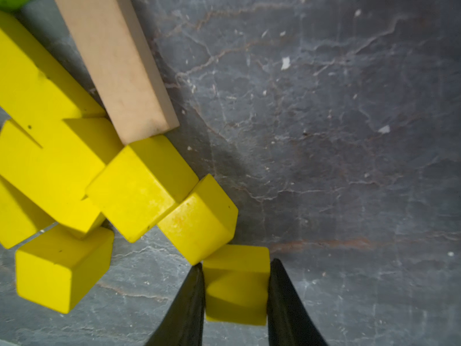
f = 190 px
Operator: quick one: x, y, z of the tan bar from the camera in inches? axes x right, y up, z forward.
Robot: (-1.9, 1.6, 3.2)
